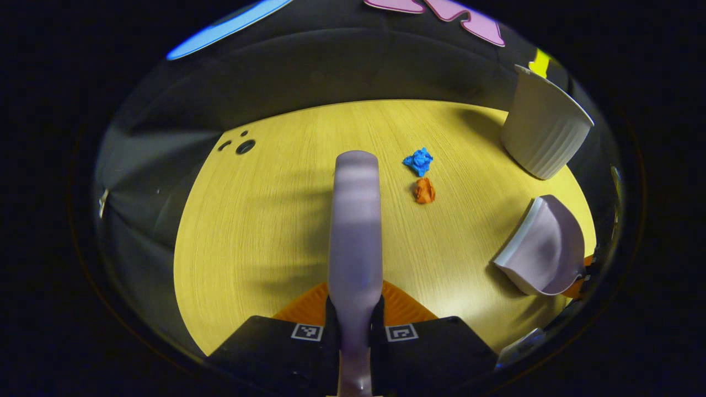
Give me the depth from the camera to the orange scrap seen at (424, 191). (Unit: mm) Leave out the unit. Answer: 231
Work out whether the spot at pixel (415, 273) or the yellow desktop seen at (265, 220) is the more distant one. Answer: yellow desktop seen at (265, 220)
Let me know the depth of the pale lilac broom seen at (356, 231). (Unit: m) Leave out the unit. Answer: 0.123
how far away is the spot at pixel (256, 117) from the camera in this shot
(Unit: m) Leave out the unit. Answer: 0.367
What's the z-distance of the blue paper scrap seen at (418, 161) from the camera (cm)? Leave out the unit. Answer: 25.4
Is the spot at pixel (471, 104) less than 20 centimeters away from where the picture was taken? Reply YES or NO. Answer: NO
